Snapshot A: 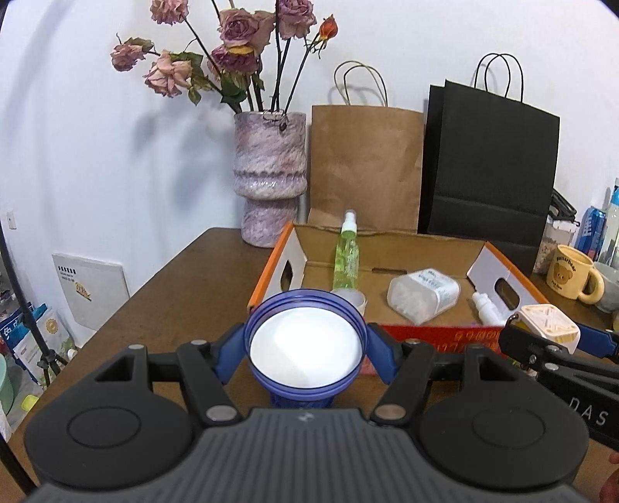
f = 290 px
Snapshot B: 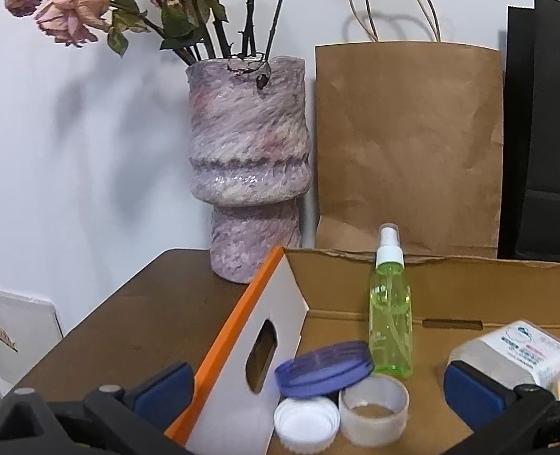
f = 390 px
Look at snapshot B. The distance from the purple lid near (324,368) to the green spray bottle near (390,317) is 67 millimetres.
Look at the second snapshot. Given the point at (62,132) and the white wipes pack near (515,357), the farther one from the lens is the point at (62,132).
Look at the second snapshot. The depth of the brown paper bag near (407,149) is 386 millimetres.
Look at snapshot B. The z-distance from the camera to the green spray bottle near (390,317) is 269 millimetres.
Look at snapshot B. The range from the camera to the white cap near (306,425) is 217 millimetres.
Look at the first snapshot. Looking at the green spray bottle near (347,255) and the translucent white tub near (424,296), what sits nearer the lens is the translucent white tub.
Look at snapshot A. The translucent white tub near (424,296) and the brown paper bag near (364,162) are 267 millimetres apart.
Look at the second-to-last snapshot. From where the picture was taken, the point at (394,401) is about 64 millimetres away.
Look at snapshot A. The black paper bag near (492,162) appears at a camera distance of 399 millimetres.
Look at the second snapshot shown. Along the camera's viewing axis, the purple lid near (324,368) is 233 millimetres out.
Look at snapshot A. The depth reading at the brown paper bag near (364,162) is 482 millimetres.
